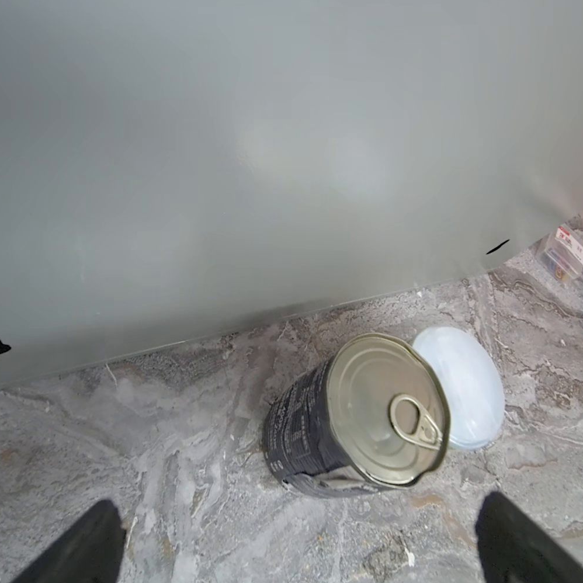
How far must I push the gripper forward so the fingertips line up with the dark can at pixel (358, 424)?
Roughly 0.083 meters.
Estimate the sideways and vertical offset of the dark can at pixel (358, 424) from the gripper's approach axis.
Right by 0.031 meters, down by 0.053 meters.
